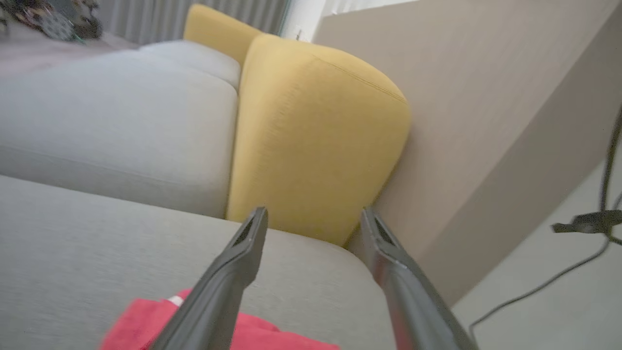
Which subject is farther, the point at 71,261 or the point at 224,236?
the point at 224,236

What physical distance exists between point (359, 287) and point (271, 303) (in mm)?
178

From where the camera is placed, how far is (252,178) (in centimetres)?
47.7

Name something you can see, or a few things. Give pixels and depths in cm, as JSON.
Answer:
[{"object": "garment", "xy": [141, 325], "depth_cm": 20.6}]

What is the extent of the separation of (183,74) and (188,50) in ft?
2.699

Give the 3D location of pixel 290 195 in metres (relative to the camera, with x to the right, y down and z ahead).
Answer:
(-0.045, 0.002, 0.500)

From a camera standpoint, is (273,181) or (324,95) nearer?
(324,95)

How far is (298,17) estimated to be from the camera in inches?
82.10

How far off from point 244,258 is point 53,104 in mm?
685

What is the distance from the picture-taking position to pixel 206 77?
1222mm

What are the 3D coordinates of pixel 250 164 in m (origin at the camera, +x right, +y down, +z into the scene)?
(-0.118, -0.059, 0.466)

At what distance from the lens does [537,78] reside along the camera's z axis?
1.033 ft

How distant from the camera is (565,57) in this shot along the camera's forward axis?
287mm

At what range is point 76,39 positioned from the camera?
6.318ft

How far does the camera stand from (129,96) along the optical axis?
654mm

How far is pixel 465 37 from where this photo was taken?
1.449ft

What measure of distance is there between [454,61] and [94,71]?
98.3 centimetres

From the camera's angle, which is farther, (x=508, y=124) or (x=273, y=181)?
(x=273, y=181)
